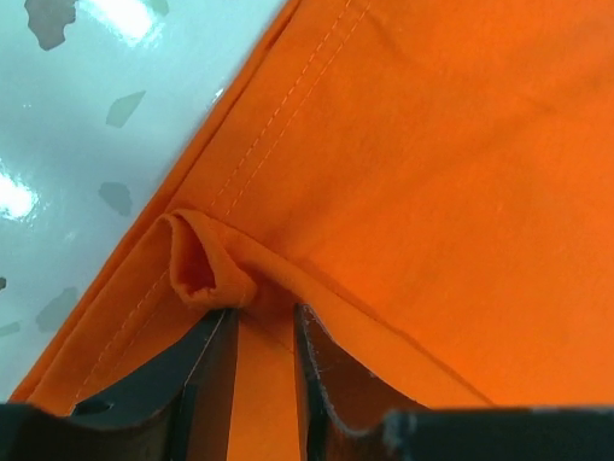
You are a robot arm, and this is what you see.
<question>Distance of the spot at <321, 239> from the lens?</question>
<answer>0.161 m</answer>
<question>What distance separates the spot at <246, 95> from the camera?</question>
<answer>0.140 m</answer>
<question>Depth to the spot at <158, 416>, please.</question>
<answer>0.064 m</answer>
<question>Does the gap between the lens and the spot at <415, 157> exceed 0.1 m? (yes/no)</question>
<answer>yes</answer>
